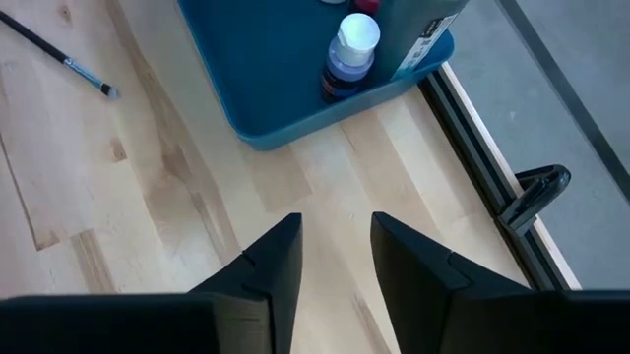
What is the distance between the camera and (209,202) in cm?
27.2

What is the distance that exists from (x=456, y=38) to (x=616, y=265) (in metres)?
1.054

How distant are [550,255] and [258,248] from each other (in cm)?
29.7

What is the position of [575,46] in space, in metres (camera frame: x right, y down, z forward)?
(1.134, -0.552, 1.369)

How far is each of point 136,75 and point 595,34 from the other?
185.7cm

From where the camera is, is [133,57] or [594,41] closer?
[133,57]

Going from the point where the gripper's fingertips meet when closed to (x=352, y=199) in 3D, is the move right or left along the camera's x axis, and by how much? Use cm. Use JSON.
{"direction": "right", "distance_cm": 2.5}

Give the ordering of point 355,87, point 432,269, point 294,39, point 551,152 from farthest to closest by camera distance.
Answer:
point 551,152, point 294,39, point 355,87, point 432,269

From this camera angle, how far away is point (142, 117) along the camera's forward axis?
0.281m

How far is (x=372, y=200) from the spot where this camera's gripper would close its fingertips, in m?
0.183

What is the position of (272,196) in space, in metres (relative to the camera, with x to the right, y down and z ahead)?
(-0.035, 0.019, 0.279)

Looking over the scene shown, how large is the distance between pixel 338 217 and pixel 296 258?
195 mm

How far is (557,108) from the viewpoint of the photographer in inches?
51.00

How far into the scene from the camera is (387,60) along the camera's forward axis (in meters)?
0.239

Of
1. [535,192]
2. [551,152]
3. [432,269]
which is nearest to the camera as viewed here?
[432,269]

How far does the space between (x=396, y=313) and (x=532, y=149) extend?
1434 mm

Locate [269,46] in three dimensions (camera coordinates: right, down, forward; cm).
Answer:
(-4.2, -12.3, 30.7)

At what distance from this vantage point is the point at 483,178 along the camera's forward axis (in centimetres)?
28.4

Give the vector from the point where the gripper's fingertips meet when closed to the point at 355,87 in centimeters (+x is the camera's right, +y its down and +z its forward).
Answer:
(2.3, -8.7, 14.2)

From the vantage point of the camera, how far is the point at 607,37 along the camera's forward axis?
1.396 meters

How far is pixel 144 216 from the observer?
0.868 feet

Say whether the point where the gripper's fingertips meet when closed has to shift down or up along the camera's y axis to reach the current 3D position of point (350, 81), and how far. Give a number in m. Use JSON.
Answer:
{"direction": "up", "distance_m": 0.088}

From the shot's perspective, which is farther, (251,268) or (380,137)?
(380,137)

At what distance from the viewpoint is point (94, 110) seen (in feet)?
0.912

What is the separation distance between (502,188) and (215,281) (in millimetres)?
289

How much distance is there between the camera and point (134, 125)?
27.9cm

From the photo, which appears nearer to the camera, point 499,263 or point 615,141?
point 499,263
